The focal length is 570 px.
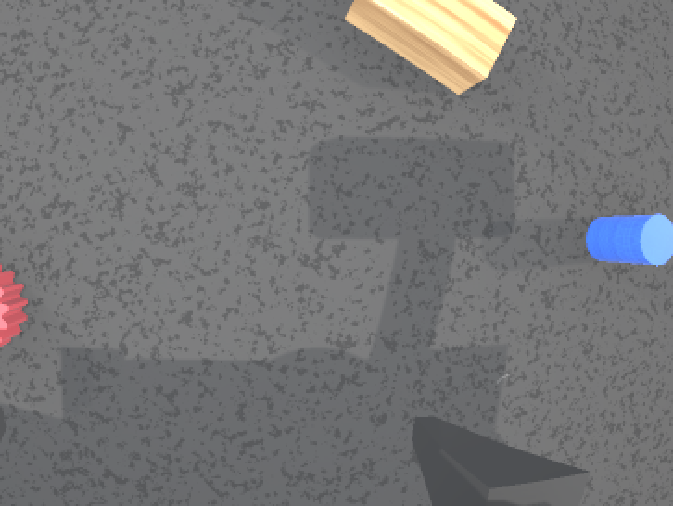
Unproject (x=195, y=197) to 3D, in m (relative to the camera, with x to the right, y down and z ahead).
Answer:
(-0.055, -0.021, 0.215)

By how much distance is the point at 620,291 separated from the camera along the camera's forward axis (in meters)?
0.250

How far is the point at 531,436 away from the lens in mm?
245

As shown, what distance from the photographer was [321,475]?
22.8 cm

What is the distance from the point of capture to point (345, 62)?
0.732 ft

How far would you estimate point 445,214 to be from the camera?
233mm

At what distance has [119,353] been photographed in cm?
21.2

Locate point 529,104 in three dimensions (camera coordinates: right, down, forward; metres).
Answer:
(0.087, -0.064, 0.238)

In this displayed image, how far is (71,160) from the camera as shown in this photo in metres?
0.205

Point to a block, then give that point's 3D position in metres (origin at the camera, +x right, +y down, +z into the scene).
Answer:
(431, 17), at (0.037, -0.087, 0.199)

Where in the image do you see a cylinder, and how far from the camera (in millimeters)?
(631, 240), 212 millimeters

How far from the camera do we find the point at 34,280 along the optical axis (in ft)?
0.671
